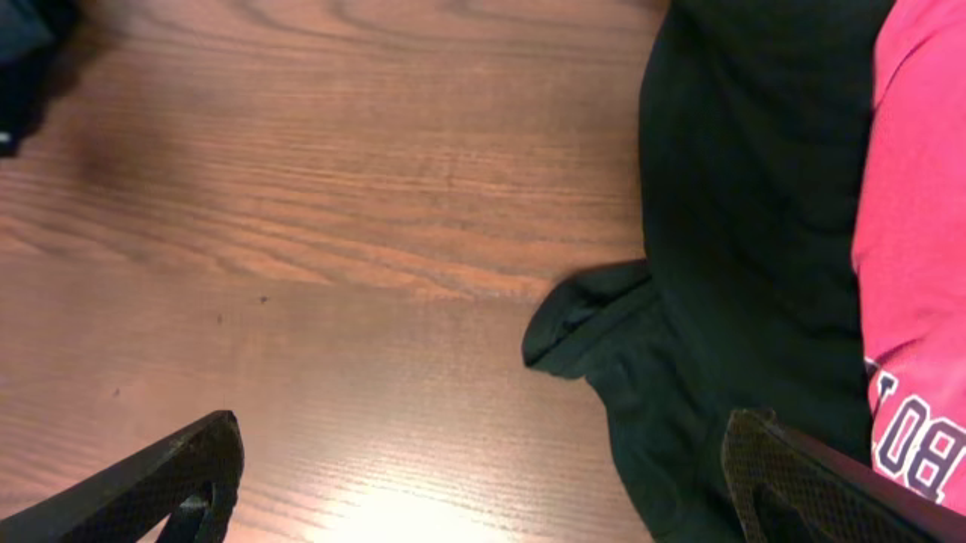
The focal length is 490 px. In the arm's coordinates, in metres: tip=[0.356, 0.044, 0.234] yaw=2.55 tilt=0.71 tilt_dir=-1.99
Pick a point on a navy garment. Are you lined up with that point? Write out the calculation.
Navy garment: at (702, 332)
Spot straight below the gripper: (532, 416)
Offset right in the picture ≈ 0.110 m
Offset up in the picture ≈ 0.052 m
Picture right, in the arm's axes = (cos(yaw), sin(yaw)) = (cos(2.55), sin(2.55)) = (-0.830, 0.558)
Picture up, in the arm's axes = (-sin(yaw), cos(yaw)) = (-0.558, -0.830)
Move = offset right × picture right + offset up × picture up = 0.110 × (-0.830, 0.558) + 0.052 × (-0.558, -0.830) = (-0.120, 0.018) m
Target = tip + move = (0.356, 0.044) + (-0.120, 0.018) = (0.236, 0.062) m
Length of the move = √((-0.120)² + 0.018²) = 0.121 m
Lined up (within 0.02 m)? 0.121 ≥ 0.02, so no
